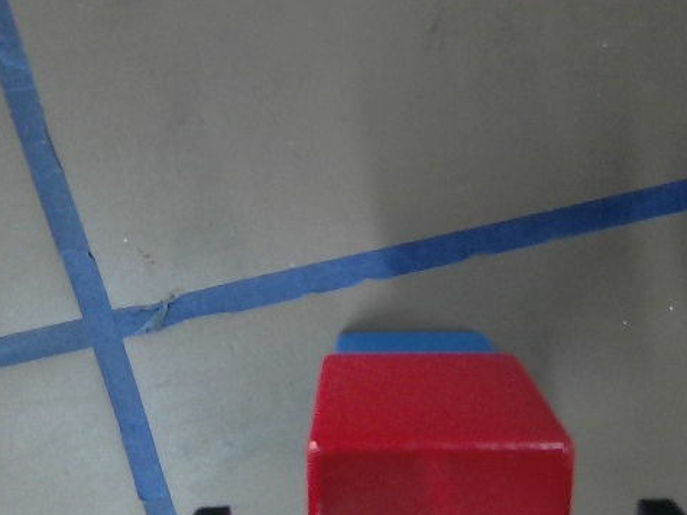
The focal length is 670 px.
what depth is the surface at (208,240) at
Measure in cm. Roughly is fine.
21 cm
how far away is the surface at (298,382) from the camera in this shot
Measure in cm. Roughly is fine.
22 cm
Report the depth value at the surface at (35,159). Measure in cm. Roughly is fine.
21 cm
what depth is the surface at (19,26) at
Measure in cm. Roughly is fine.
20 cm
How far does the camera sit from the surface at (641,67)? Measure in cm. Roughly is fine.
20 cm
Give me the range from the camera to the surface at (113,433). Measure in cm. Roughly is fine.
23 cm
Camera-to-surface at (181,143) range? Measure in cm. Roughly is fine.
21 cm
